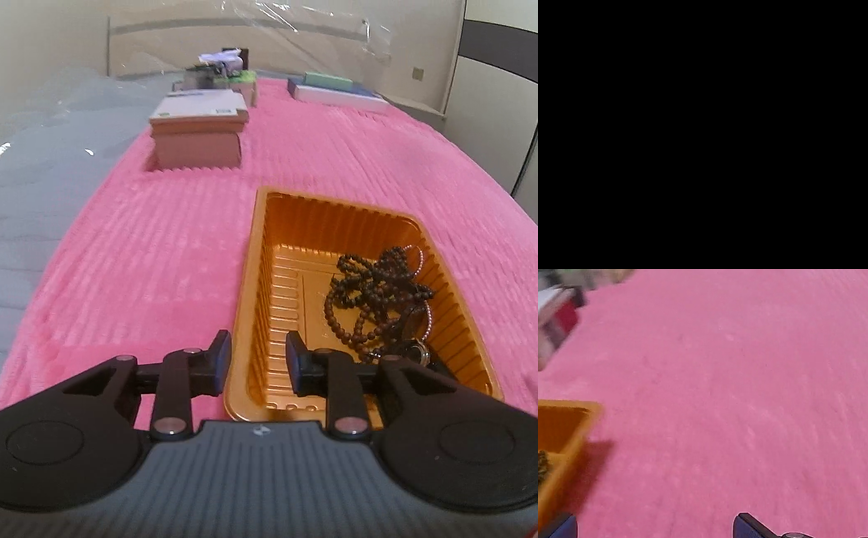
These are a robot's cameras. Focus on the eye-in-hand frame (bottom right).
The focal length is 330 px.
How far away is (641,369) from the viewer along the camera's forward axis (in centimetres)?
47.5

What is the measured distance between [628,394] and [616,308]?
1.208 feet

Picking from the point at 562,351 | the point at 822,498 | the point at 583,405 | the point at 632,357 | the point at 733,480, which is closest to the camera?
the point at 822,498

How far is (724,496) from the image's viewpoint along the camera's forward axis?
272 mm

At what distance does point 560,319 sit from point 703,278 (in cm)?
33.3

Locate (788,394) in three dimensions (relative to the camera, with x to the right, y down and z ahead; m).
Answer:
(0.093, -0.011, 0.362)

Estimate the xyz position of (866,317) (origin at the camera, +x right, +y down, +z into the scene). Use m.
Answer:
(0.252, -0.132, 0.466)

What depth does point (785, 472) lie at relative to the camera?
28.0 cm

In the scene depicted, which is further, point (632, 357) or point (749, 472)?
point (632, 357)

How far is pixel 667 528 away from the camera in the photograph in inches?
10.13

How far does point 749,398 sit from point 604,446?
0.167 metres

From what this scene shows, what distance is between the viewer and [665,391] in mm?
415

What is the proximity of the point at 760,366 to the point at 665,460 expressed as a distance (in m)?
0.176

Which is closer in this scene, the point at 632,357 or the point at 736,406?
the point at 736,406

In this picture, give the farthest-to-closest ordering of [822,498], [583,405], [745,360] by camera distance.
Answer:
[745,360] > [583,405] > [822,498]

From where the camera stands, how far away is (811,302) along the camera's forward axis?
538 millimetres

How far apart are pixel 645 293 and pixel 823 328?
0.452 m

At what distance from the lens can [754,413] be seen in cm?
34.9

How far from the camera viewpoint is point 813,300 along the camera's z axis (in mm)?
543

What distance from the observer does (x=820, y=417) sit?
324 millimetres

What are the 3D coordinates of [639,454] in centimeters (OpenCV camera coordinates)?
(-6.3, 5.1, 33.4)

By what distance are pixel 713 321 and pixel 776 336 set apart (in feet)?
0.416

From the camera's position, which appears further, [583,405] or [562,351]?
[562,351]
